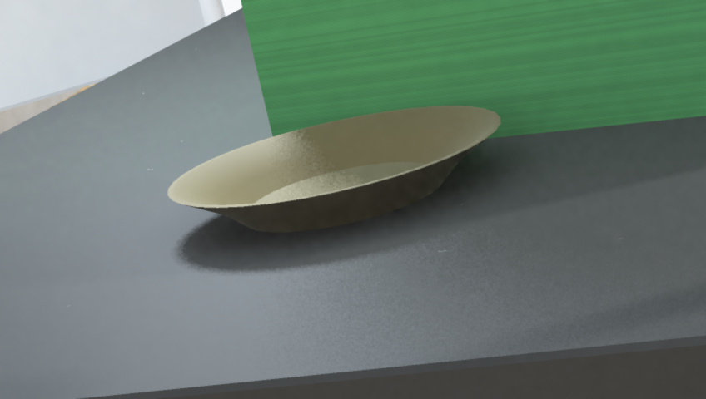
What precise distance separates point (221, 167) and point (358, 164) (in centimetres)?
6.3

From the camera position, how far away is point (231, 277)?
0.640 metres

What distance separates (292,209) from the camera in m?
0.663

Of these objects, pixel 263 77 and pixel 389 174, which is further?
pixel 263 77

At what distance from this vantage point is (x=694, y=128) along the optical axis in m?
0.709

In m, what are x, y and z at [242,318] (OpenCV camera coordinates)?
(-0.039, 0.042, 0.584)

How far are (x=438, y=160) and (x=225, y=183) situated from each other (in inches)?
4.95

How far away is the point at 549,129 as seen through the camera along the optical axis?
76.2 cm

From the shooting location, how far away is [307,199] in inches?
25.60

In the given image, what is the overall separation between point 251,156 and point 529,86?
0.133m

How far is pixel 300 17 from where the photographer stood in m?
0.803

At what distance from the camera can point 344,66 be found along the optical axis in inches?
31.53

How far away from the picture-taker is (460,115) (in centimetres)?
74.9

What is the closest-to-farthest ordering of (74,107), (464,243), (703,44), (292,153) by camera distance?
(464,243) → (703,44) → (292,153) → (74,107)

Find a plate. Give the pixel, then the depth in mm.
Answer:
(335, 168), 764 mm

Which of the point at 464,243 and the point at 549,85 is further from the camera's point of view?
the point at 549,85

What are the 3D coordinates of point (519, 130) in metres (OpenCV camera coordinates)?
(0.077, -0.032, 0.770)

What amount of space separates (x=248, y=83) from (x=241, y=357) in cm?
57.1
